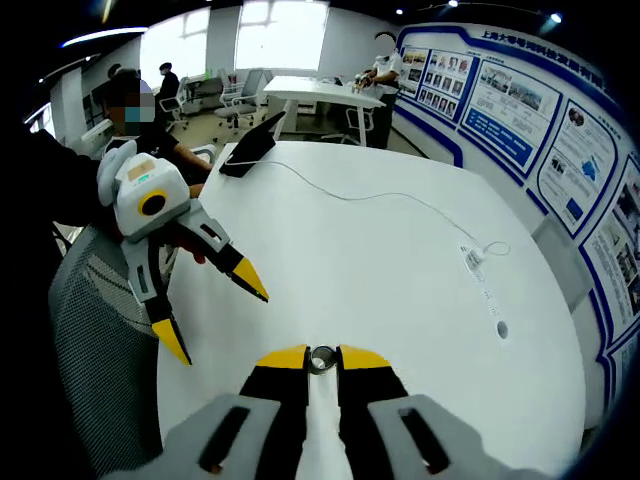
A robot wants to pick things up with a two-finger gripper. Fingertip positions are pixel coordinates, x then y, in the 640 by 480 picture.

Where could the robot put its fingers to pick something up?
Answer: [[464, 251], [480, 270]]

